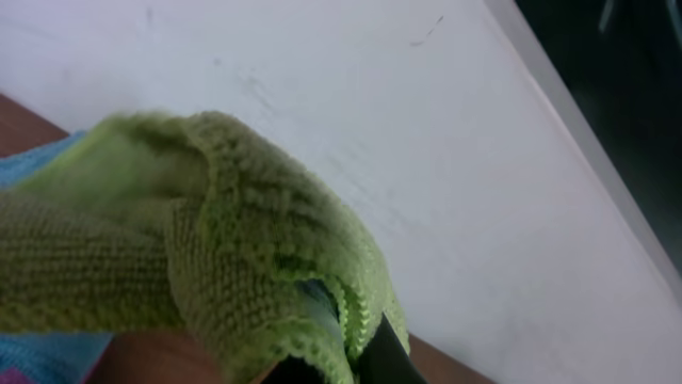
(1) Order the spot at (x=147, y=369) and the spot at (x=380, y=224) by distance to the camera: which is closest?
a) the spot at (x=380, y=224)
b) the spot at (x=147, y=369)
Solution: b) the spot at (x=147, y=369)
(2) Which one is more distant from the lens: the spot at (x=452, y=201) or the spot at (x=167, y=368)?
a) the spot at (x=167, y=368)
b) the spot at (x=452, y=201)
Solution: b) the spot at (x=452, y=201)
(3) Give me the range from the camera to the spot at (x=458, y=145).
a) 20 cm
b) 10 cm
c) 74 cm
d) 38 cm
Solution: d) 38 cm
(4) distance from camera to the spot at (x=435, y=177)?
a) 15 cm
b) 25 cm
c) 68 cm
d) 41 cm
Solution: d) 41 cm
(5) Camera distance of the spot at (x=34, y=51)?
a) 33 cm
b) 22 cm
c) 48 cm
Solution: a) 33 cm
